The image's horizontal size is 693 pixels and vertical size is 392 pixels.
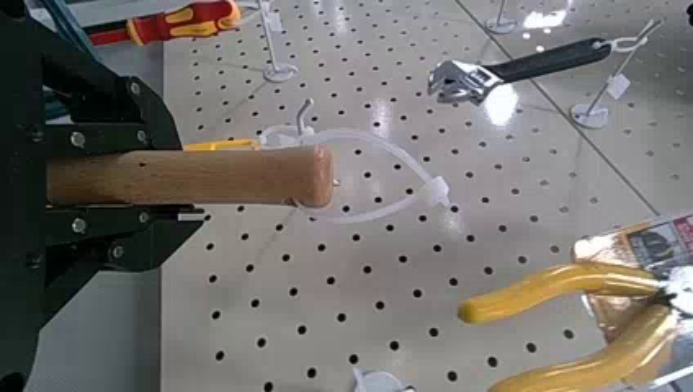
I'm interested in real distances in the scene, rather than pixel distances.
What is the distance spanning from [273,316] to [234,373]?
0.044 meters

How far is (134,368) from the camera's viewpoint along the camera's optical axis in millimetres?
266

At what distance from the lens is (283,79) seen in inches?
15.75

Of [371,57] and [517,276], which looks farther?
[371,57]

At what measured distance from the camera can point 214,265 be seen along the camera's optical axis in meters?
0.278

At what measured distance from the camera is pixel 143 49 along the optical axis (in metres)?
0.497

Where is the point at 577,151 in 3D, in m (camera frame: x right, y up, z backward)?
(0.215, 0.044, -0.329)

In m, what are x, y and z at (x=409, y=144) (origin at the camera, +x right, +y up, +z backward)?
(0.059, 0.052, -0.340)

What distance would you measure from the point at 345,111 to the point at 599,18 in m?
0.357

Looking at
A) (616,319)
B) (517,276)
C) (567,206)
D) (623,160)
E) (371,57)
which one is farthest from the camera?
(371,57)

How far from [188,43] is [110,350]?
371 mm

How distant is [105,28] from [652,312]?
1.500 feet

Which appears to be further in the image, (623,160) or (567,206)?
(623,160)

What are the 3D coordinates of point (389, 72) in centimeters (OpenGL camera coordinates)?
(4.8, 14.4, -40.3)

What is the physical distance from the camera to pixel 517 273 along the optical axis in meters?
0.265

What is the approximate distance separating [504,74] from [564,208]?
124mm

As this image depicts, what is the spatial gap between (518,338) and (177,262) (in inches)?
10.24

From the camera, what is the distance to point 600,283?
0.165 metres

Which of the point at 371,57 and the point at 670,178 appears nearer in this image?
the point at 670,178

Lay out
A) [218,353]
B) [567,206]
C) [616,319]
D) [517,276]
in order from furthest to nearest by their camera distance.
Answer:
[567,206] → [517,276] → [218,353] → [616,319]

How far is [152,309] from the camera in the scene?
291 millimetres

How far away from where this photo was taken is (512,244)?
0.278 metres

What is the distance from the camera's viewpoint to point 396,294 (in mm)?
259
